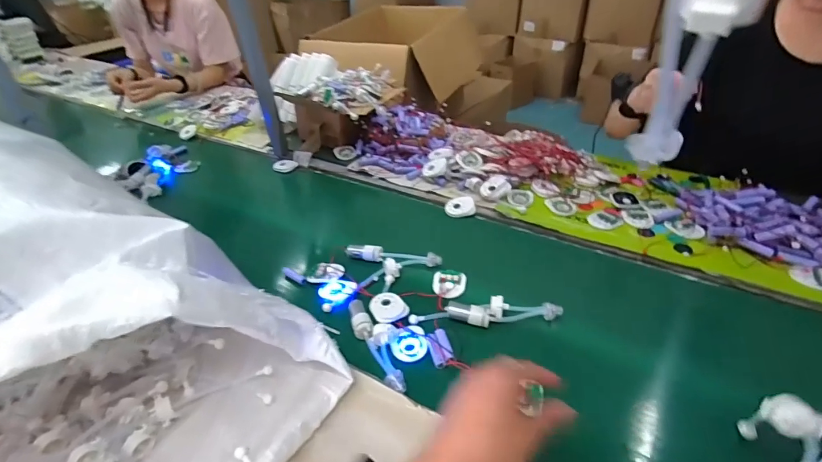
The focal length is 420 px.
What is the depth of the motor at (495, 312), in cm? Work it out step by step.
Opposite edges: (408, 322), (561, 306)
Real size ~ 21.7 cm
Size in the image = sqrt((561 - 408)**2 + (322 - 306)**2) = 154 px
Distance = focal length * real size / size in the image = 420 * 21.7 / 154 = 59.2 cm
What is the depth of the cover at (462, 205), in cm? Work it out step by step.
Opposite edges: (444, 209), (476, 205)
Real size ~ 6.4 cm
Size in the image = sqrt((476 - 444)**2 + (209 - 205)**2) = 32 px
Distance = focal length * real size / size in the image = 420 * 6.4 / 32 = 84.0 cm
